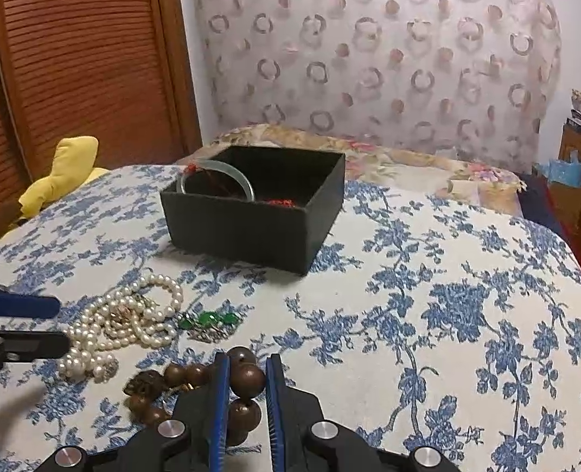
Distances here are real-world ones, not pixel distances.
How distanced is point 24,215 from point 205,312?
585mm

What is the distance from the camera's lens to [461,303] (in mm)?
223

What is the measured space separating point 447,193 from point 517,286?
0.89 meters

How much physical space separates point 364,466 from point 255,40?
91.11 inches

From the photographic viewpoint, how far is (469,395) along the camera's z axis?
157 mm

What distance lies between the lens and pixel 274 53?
1.95 metres

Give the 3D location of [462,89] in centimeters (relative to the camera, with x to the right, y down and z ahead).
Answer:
(104.6, -90.4, 168.2)

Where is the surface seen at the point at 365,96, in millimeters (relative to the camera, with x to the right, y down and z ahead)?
(481, -876, 1928)

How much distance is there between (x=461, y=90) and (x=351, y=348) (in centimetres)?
204.0

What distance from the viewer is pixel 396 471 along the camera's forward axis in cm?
6.4

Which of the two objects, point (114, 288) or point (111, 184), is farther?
point (111, 184)

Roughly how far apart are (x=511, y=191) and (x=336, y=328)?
1.18m

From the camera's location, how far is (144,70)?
1.11 m

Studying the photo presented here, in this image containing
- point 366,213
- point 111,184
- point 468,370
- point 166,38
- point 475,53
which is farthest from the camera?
point 475,53

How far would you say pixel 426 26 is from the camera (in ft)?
5.14

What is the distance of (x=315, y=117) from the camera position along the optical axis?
82.96 inches

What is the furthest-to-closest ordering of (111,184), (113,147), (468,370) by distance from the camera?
(113,147), (111,184), (468,370)

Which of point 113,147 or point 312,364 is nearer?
point 312,364

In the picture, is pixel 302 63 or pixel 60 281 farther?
pixel 302 63

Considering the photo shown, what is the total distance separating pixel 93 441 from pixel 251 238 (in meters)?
0.18

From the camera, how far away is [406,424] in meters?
0.15

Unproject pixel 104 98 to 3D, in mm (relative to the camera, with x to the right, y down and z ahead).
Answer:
(-613, -500, 954)

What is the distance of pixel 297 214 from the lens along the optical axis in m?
0.23
